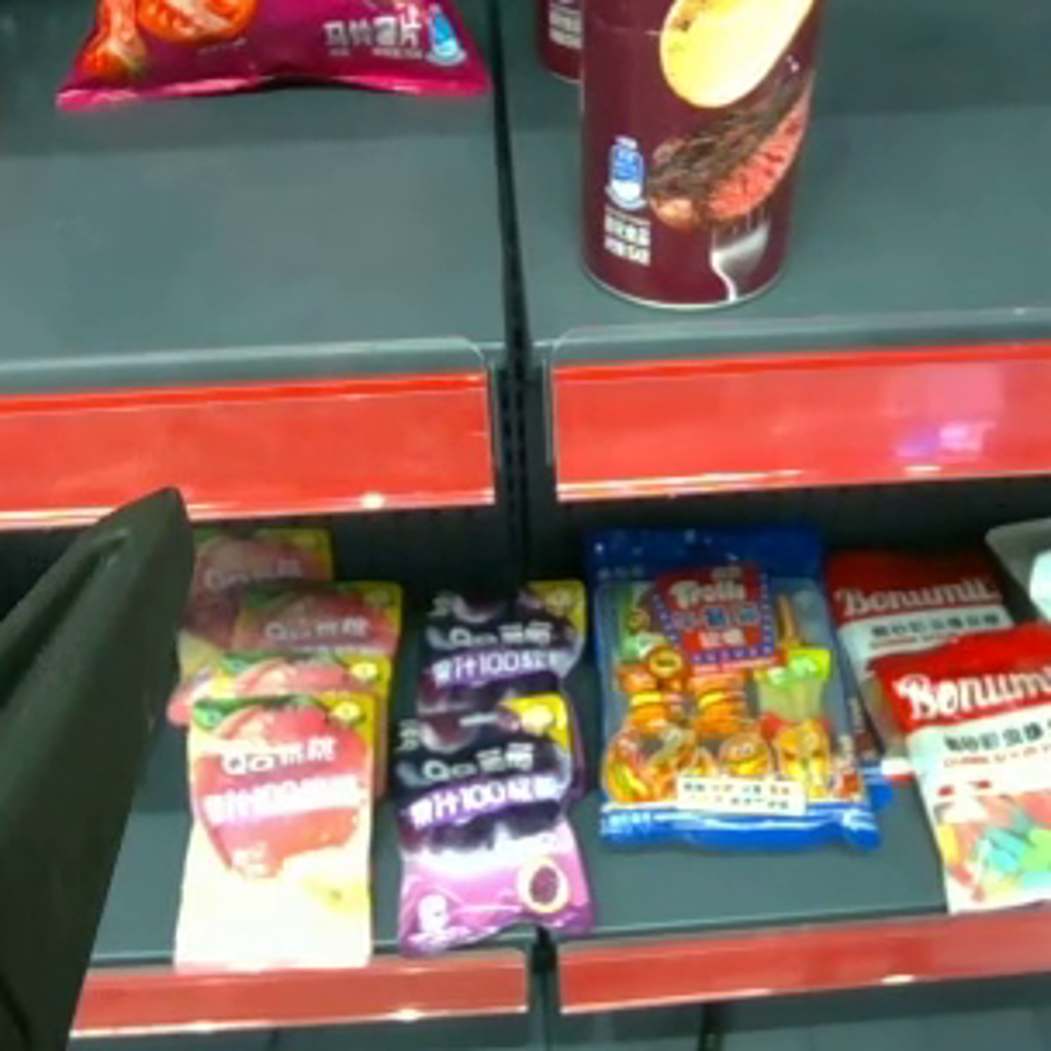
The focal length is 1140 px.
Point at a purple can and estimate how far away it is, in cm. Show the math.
Pixel: (700, 119)
Endpoints: (582, 126), (807, 126)
Size in pixels = 807 - 582 = 225 px
Real size ~ 6.4 cm
Distance = focal length * real size / size in pixels = 1140 * 6.4 / 225 = 32.4 cm
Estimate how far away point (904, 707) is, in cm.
70.4
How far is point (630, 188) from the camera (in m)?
0.33
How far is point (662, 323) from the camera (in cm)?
34.3
